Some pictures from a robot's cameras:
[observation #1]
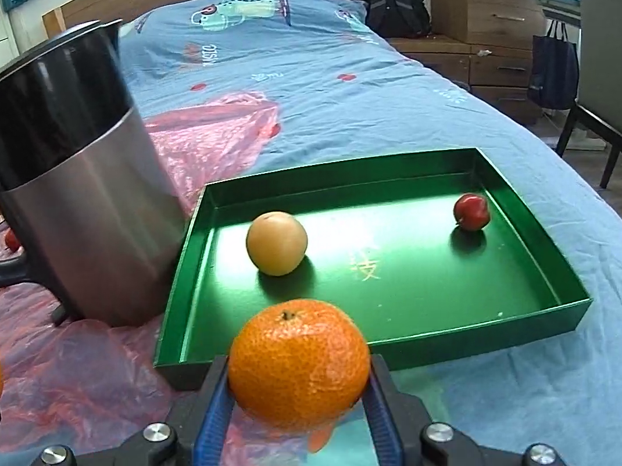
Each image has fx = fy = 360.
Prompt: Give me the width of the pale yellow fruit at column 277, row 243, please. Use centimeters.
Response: 4.9 cm.

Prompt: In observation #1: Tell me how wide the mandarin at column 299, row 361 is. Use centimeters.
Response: 4.1 cm.

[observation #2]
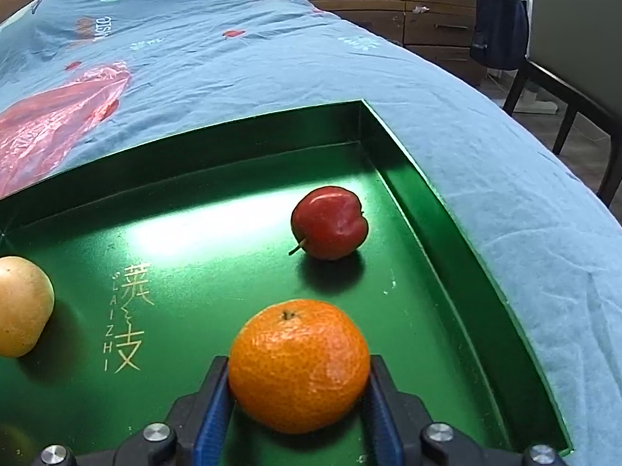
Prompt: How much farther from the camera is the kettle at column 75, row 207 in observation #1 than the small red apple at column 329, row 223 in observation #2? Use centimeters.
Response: 5.7 cm.

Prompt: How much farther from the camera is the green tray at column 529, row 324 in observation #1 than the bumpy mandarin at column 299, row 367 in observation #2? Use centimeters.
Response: 9.7 cm.

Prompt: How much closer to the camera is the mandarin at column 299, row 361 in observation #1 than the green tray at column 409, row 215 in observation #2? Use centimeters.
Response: 7.9 cm.

